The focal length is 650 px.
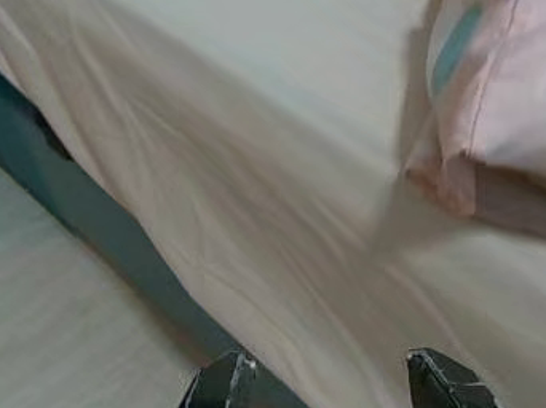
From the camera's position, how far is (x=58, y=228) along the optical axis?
2.983ft

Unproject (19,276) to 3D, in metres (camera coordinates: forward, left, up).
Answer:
(0.861, 0.334, -0.097)

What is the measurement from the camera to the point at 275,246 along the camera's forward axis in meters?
0.46

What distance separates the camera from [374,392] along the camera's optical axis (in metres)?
0.45

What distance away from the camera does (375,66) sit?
0.43m

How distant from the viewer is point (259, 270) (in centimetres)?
48.6

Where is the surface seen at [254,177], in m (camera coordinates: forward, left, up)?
(0.442, 0.012, 0.017)

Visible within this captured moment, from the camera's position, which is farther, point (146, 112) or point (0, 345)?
point (0, 345)

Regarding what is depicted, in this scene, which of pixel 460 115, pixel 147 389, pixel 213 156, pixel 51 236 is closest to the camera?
pixel 460 115

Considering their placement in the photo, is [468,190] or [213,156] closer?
[468,190]

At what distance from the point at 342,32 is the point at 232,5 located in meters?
0.08

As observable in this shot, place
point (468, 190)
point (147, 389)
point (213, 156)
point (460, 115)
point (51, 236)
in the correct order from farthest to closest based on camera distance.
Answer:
point (51, 236)
point (147, 389)
point (213, 156)
point (468, 190)
point (460, 115)

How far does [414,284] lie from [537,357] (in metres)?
0.08

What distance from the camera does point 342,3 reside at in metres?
0.47

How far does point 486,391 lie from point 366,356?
1.196ft

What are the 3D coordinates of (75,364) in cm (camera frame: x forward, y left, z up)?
(78.3, 24.0, -19.6)

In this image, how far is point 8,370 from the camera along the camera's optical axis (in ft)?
2.56

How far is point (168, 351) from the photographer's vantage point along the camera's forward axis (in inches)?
31.23

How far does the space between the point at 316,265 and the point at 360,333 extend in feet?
0.18

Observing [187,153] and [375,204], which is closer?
[375,204]

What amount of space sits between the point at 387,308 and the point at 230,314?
16.6cm

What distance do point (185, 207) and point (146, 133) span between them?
2.58 inches

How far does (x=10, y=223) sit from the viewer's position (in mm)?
914
